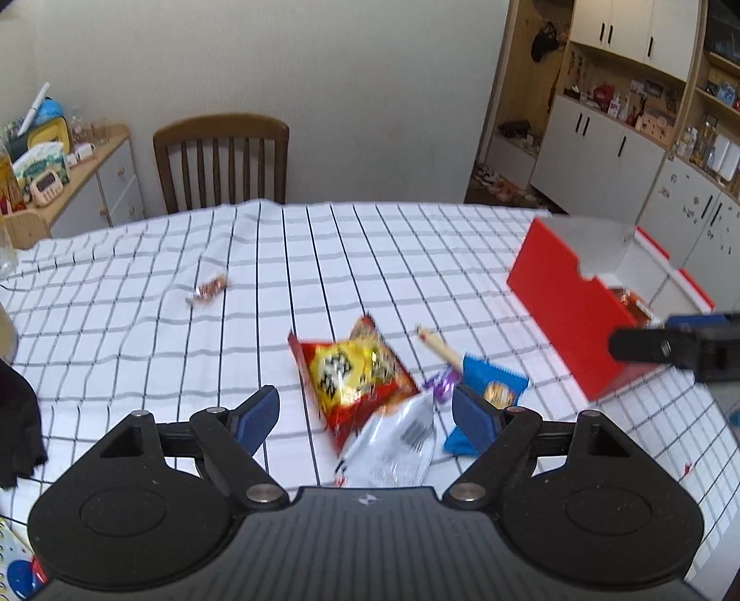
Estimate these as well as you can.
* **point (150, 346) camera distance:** 296mm.
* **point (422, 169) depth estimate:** 1240mm.
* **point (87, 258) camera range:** 377mm.
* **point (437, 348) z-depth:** 336mm.
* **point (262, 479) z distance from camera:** 62mm.
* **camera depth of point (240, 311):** 349mm.
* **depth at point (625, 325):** 257mm.
